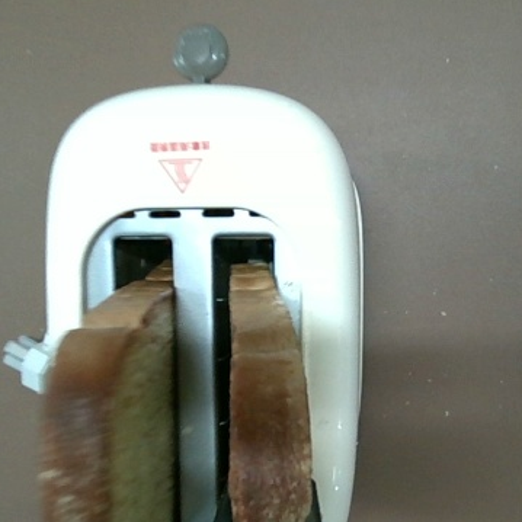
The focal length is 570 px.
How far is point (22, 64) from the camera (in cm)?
38.1
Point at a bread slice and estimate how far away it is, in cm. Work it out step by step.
Position in the image: (268, 441)
Opposite edges: (230, 451), (310, 451)
Span in the image = 310 − 230 = 80 px
True span ≈ 1.8 cm
Distance = focal length × true span / span in the image = 570 × 1.8 / 80 = 12.8 cm
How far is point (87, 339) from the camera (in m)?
0.17
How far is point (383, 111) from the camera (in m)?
0.36
